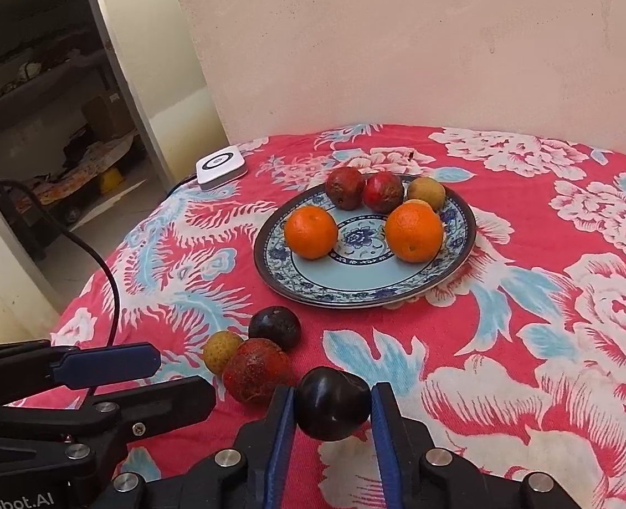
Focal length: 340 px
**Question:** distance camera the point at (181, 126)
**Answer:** approx. 57.4 in

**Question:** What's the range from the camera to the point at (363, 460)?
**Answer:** approx. 4.7 in

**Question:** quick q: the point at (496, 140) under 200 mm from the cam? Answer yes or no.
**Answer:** no

